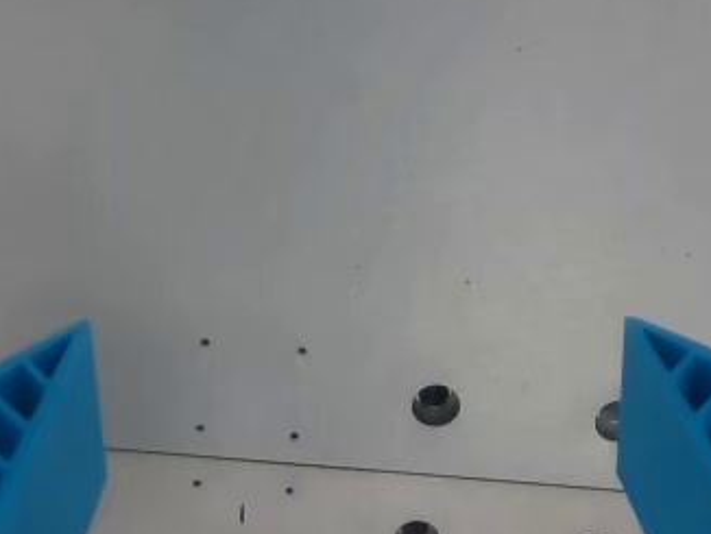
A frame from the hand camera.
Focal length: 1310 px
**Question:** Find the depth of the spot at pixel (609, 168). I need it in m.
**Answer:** 0.463 m

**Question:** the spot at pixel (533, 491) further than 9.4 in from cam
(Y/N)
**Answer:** Y

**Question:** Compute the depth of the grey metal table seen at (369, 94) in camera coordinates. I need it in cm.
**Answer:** 45.2 cm

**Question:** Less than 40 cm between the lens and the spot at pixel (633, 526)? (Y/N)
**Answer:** N

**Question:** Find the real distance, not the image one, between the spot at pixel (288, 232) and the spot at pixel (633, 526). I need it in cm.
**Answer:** 18.3 cm

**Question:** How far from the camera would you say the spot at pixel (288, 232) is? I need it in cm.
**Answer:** 47.1 cm

